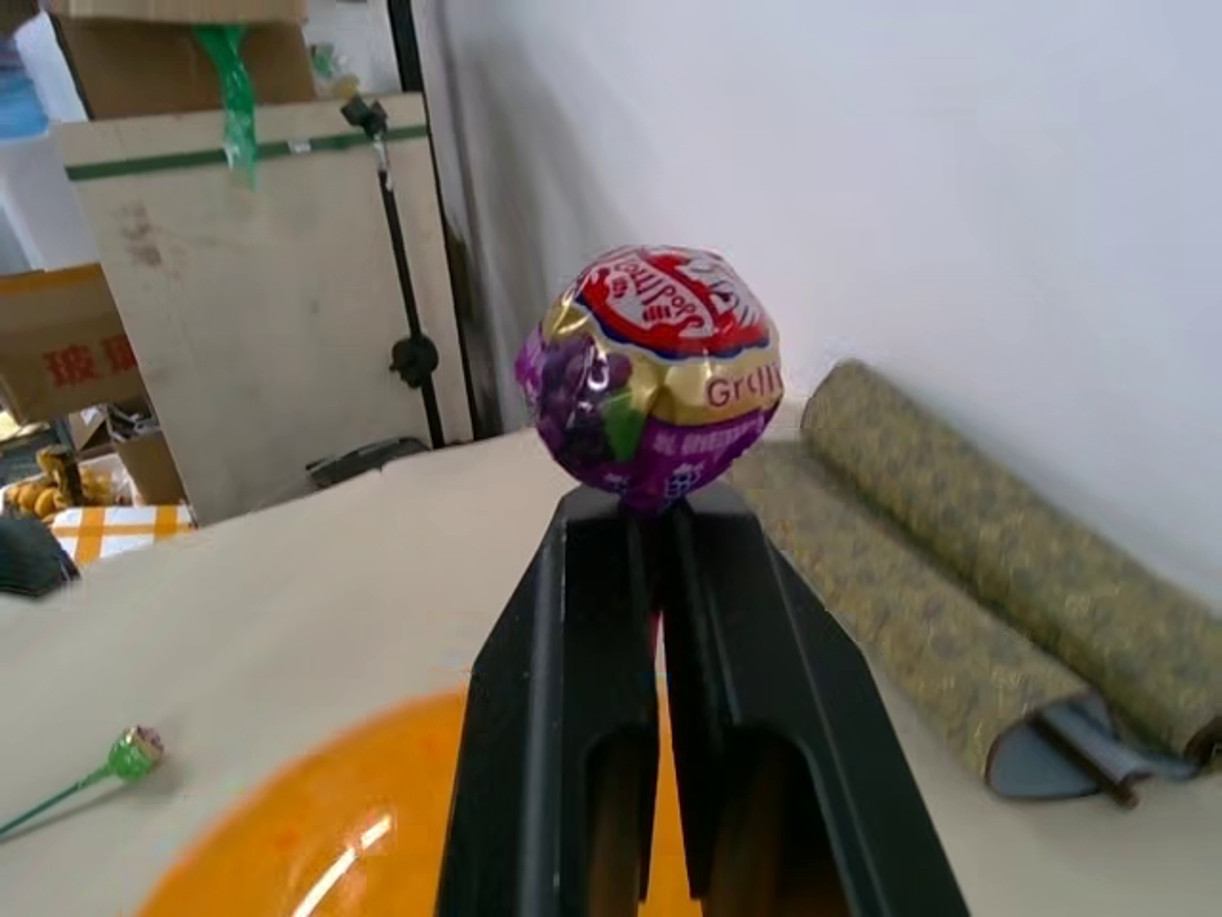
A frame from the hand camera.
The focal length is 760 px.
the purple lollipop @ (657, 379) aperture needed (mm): 27
